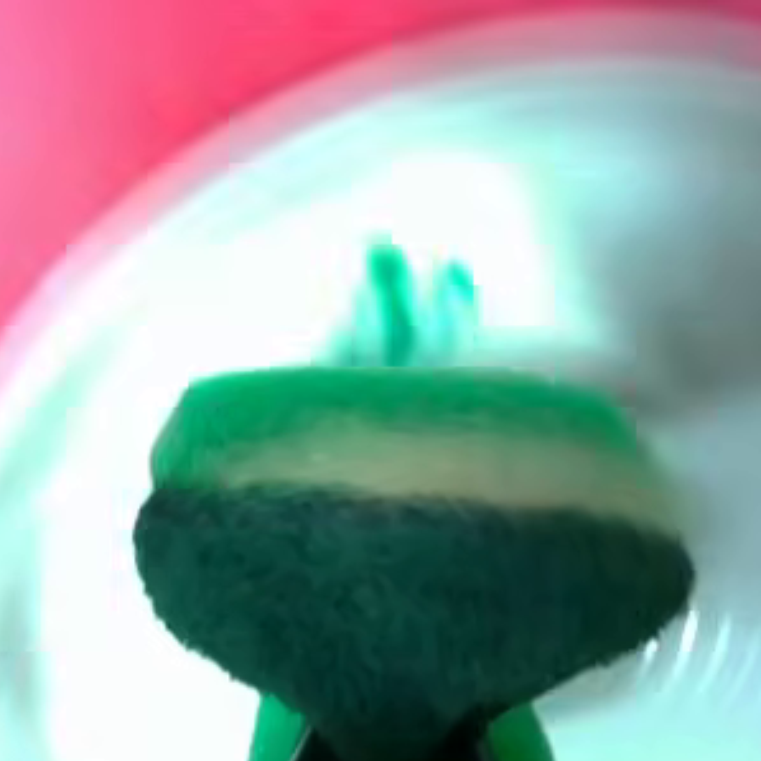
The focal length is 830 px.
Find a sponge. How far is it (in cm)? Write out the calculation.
Pixel: (411, 556)
Endpoints: (314, 371), (498, 711)
Size in the image = √((498 - 314)² + (711 - 371)²) = 387 px
Real size ≈ 4.1 cm
Depth = focal length · real size / size in the image = 830 · 4.1 / 387 = 8.8 cm
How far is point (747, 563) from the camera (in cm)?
14.9
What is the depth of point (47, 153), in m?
0.110
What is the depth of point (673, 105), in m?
0.118
